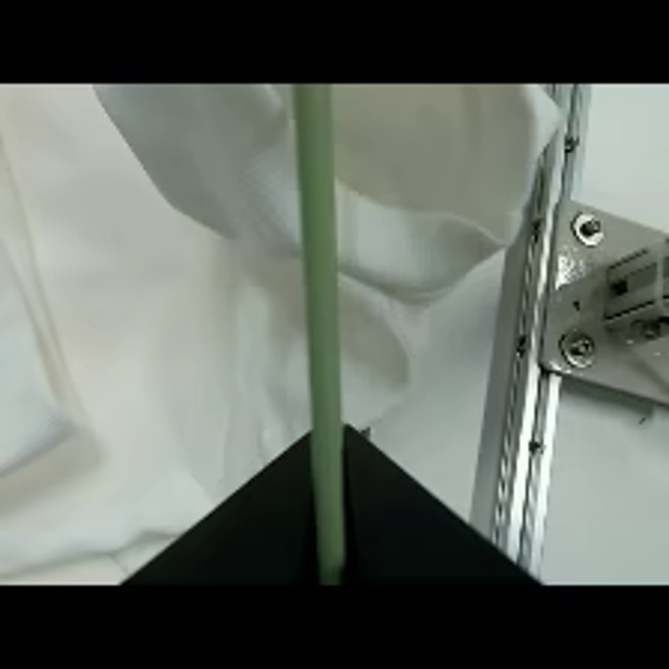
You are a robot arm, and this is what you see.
1. depth from camera for the spot at <150, 404>
A. 12.4 inches B. 4.1 inches C. 2.3 inches D. 7.1 inches
A
2. depth of the spot at <264, 434>
A. 6.7 inches B. 3.7 inches C. 12.2 inches
C
3. Report the point-to-point distance between the spot at <150, 404> and the spot at <264, 434>.
A. 3.7 inches B. 2.0 inches
B
4. Of the spot at <634, 183> and the spot at <595, 557>, which is a longer way from the camera?
A. the spot at <595, 557> B. the spot at <634, 183>
B
5. For this image, determine the depth of the spot at <664, 341>.
A. 6.1 inches B. 9.6 inches C. 14.9 inches
C
6. please estimate depth for the spot at <500, 347>
A. 8.5 inches B. 14.8 inches
B
